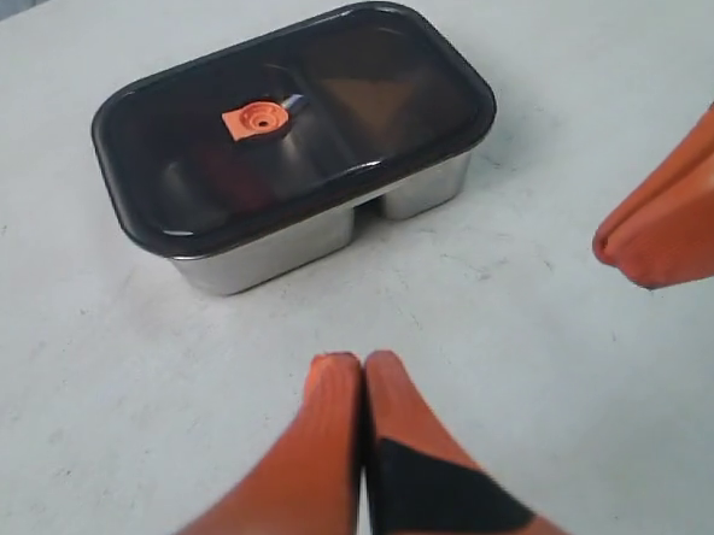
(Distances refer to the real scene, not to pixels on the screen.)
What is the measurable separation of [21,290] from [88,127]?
0.146m

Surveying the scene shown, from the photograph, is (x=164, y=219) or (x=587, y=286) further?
(x=587, y=286)

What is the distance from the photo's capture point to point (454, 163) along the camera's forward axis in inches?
13.36

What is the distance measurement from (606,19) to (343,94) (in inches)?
10.49

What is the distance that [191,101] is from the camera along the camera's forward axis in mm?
363

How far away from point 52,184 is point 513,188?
0.326 m

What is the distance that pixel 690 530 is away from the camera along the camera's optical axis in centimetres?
28.4

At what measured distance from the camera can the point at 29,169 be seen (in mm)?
439

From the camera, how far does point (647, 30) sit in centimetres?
47.0

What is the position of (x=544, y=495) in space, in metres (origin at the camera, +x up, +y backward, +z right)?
(-0.110, -0.296, 0.091)

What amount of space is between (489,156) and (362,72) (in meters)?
0.111

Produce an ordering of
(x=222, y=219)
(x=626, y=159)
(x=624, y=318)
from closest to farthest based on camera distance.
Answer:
(x=222, y=219) < (x=624, y=318) < (x=626, y=159)

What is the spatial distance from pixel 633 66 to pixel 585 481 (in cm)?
31.4

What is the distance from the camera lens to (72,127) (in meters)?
0.460

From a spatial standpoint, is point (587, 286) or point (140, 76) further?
point (140, 76)

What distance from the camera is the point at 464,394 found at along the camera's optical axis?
12.79 inches

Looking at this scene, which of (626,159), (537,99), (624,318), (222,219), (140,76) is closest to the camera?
(222,219)

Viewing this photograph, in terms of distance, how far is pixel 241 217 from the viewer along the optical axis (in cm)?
30.6

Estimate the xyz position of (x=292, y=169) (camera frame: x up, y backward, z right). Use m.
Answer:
(0.054, -0.321, -0.035)

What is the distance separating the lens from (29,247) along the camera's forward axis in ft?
1.311

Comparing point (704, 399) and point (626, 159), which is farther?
point (626, 159)

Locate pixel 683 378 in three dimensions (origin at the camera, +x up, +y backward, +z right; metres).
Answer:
(-0.059, -0.321, 0.173)

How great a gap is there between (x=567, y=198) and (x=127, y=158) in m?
0.275
